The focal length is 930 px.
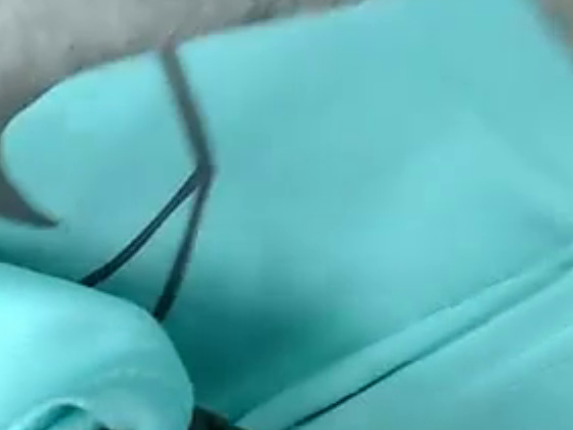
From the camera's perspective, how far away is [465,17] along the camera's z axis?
19.7cm

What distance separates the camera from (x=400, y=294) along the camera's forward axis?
0.654 feet

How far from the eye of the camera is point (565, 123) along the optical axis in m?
0.202

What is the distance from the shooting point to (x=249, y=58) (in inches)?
7.48

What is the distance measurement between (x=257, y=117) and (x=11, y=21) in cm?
6.0

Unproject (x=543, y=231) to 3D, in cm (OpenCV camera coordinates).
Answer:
(5.4, 0.4, 20.2)

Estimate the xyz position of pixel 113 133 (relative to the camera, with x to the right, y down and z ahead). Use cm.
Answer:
(-3.5, -1.7, 18.8)

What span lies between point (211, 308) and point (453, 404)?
5.9 cm

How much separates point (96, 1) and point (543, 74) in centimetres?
9.6

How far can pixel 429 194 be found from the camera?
19.8 cm

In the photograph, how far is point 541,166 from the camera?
20.1cm

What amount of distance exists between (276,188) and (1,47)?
69mm

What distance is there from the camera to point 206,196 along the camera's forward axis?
0.191 metres

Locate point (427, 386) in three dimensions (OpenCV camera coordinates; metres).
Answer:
(0.031, 0.037, 0.203)

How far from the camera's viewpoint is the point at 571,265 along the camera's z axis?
0.668 feet

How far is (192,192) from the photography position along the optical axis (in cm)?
19.1

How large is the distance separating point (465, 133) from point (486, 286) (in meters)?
0.033
